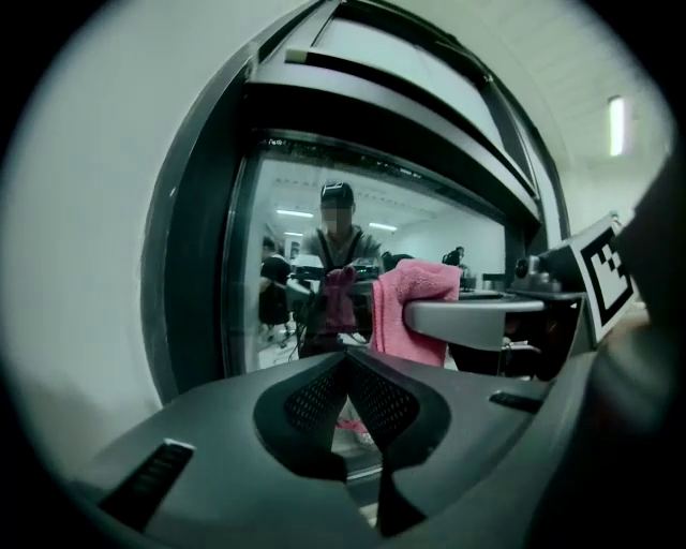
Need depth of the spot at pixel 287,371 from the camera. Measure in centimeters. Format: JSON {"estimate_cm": 7.2}
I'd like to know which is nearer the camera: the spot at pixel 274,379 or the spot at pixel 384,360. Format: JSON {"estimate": "spot at pixel 274,379"}
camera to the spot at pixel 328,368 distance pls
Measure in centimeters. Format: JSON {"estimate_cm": 8.4}
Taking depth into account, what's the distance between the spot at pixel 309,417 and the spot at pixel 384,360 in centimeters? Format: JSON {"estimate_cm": 5.1}
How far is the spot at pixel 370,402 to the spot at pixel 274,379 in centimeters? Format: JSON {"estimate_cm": 5.7}
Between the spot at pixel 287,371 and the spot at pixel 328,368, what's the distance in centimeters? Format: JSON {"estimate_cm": 2.3}
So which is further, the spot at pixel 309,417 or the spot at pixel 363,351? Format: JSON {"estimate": "spot at pixel 363,351"}
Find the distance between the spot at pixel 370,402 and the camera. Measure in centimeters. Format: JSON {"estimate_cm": 7.9}
